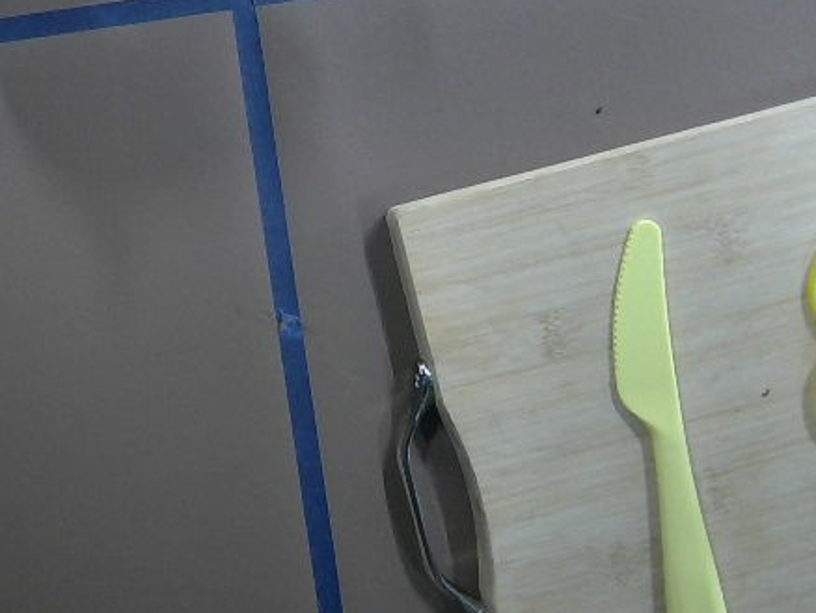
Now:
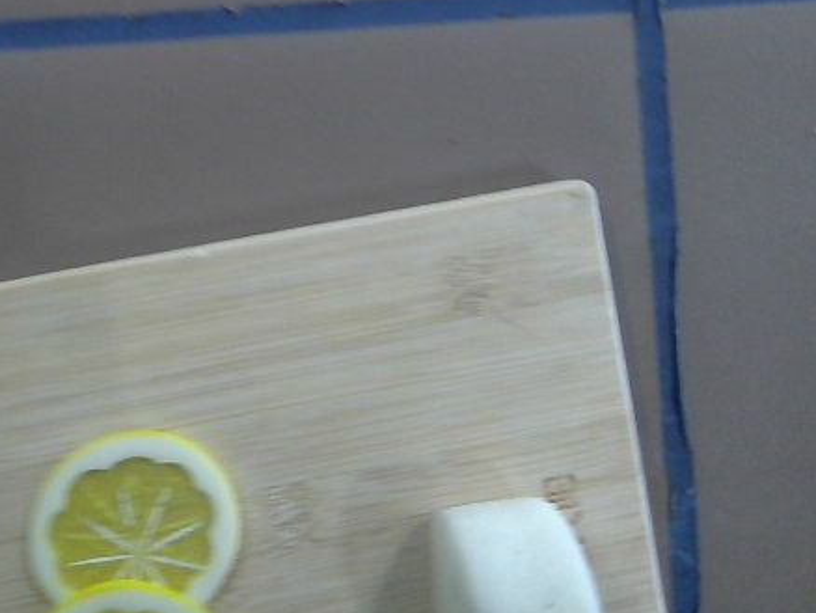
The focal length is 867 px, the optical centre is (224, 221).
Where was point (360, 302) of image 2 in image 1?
out of view
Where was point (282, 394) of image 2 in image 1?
out of view
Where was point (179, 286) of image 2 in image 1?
out of view
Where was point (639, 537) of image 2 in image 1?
out of view
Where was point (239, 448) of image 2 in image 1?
out of view
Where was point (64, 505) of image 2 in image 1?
out of view
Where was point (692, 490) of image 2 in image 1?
out of view
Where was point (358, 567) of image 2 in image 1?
out of view
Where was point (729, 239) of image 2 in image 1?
out of view
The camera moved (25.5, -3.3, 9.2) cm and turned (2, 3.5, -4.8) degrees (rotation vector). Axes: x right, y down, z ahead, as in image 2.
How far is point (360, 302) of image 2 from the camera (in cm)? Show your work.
Same point in image 1: out of view, so can't triangulate
Depth ≈ 26.0 cm
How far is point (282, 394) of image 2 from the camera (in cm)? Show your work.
Same point in image 1: out of view, so can't triangulate
Depth ≈ 25.8 cm
